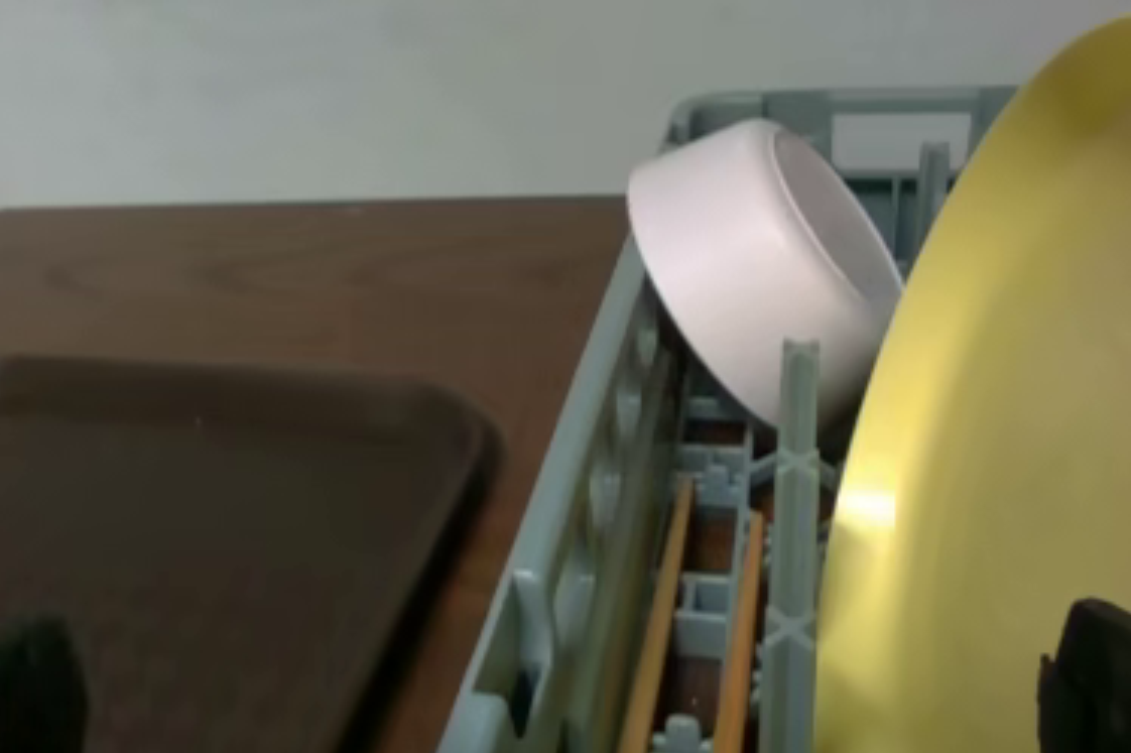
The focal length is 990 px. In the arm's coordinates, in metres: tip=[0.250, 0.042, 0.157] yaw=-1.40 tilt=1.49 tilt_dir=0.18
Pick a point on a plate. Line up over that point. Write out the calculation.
Plate: pixel (1102, 400)
Going straight down, the gripper lands: below the image
Offset right in the image ≈ 0.112 m
Offset up in the image ≈ 0.111 m
Image right, in the arm's axes = (cos(yaw), sin(yaw)) = (cos(-1.40), sin(-1.40)) = (0.170, -0.985)
Image up, in the arm's axes = (-sin(yaw), cos(yaw)) = (0.985, 0.170)
Move = offset right × image right + offset up × image up = 0.112 × (0.170, -0.985) + 0.111 × (0.985, 0.170) = (0.128, -0.091) m
Goal = tip + move = (0.250, 0.042) + (0.128, -0.091) = (0.378, -0.049) m
Distance to move = √(0.128² + (-0.091)²) = 0.157 m
Lined up to begin with (within 0.02 m)? 0.157 ≥ 0.02, so no
